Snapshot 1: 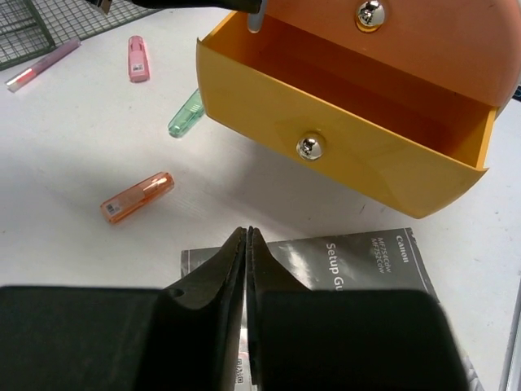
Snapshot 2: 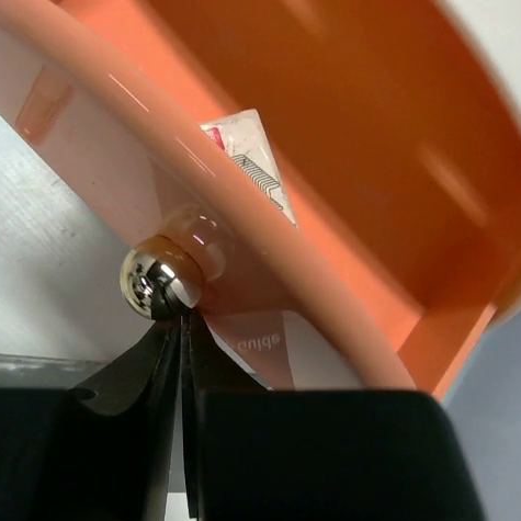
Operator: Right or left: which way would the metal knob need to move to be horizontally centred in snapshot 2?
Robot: right
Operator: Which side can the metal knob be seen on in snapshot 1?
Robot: right
